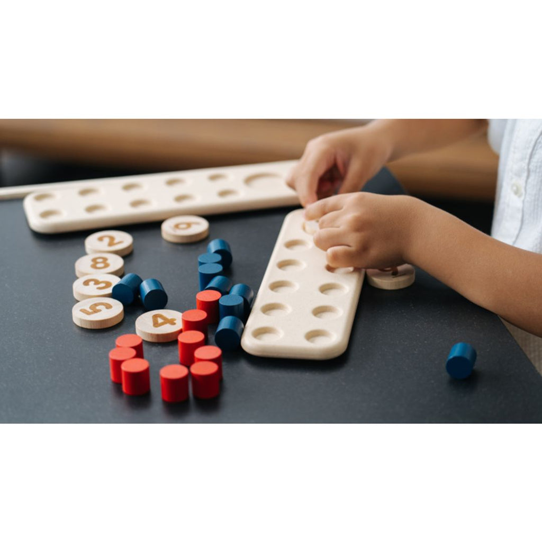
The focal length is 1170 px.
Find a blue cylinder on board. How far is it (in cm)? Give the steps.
Position in the image: (460, 360)
Endpoints: (455, 378), (466, 342)
Size in pixels = √((466 - 455)² + (378 - 342)²) = 38 px
Real size ≈ 2.5 cm
Distance from the camera = focal length × real size / size in pixels = 1170 × 2.5 / 38 = 77.0 cm
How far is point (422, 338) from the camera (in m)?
0.855
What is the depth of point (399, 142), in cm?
113.0
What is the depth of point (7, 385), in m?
0.815
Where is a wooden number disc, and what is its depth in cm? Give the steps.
Position in the image: (97, 313)
Endpoints: (71, 315), (123, 310)
Size in pixels = √((123 - 71)² + (315 - 310)²) = 52 px
Real size ≈ 3.9 cm
Distance from the camera = focal length × real size / size in pixels = 1170 × 3.9 / 52 = 87.8 cm
